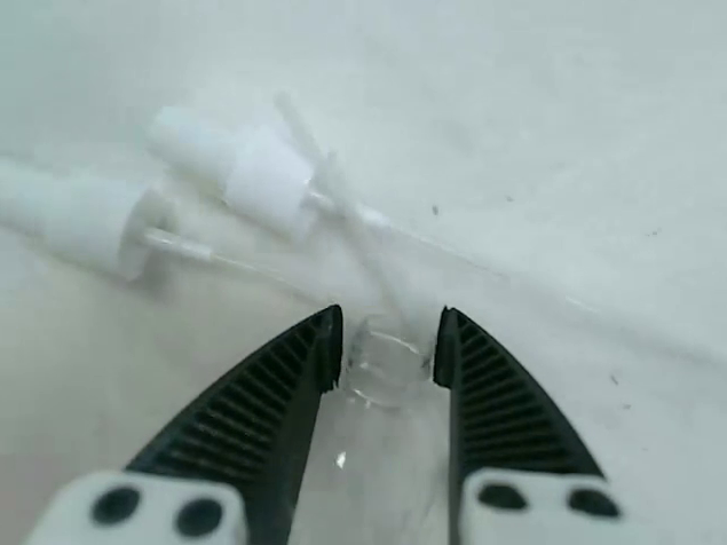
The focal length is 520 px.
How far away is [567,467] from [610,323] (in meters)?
0.089

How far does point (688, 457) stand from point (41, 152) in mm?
224

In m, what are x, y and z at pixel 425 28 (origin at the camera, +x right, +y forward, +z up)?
(0.018, 0.147, 0.069)

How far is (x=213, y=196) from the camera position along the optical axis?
0.526 feet

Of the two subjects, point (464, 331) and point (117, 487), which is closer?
point (117, 487)

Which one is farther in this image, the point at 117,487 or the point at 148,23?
the point at 148,23

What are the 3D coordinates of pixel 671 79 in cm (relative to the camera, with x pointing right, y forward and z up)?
(8.7, 14.7, 5.5)

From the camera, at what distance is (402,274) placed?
16.3 cm

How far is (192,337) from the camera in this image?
0.544ft

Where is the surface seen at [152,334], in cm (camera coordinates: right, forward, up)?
(-6.8, 16.6, -2.0)

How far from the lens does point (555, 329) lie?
0.533 feet

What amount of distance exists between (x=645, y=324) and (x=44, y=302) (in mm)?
189

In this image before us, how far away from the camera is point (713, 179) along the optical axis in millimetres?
151

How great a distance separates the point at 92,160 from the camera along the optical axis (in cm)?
15.7

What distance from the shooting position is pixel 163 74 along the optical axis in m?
0.152

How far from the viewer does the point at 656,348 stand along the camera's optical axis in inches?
6.36

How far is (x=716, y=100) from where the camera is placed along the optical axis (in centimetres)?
14.7

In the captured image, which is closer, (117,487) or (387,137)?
(117,487)

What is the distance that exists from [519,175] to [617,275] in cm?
4.3

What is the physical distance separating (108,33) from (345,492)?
0.158 metres

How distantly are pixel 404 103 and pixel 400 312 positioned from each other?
0.064 meters
